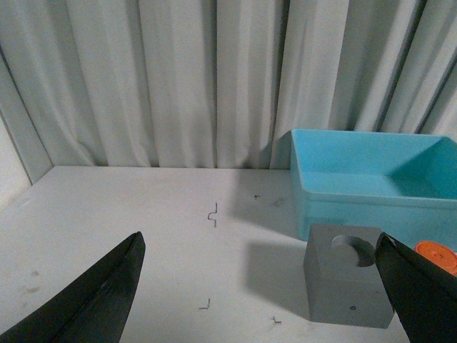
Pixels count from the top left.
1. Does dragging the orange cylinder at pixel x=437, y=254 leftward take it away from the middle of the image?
no
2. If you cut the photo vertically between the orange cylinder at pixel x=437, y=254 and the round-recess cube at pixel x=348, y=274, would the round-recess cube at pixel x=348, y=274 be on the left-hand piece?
yes
